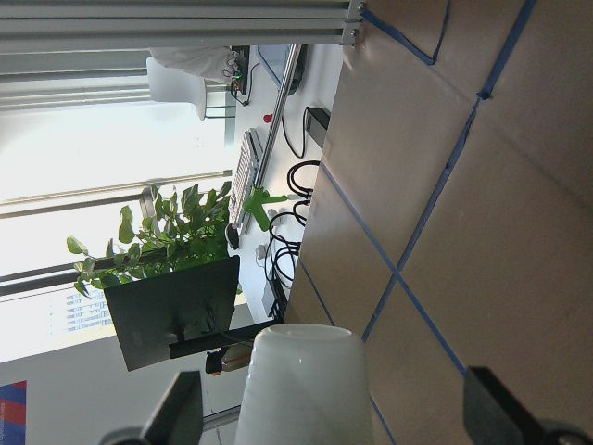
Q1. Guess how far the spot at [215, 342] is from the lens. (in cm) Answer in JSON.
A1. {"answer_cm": 119.1}

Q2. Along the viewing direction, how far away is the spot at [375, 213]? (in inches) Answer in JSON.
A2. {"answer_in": 22.7}

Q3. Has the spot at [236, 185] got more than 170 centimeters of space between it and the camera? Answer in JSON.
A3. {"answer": false}

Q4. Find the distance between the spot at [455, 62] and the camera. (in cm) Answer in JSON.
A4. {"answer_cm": 40.5}

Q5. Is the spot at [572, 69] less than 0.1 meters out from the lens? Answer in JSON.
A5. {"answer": false}

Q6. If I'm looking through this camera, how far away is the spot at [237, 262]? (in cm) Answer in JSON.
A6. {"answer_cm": 107.2}

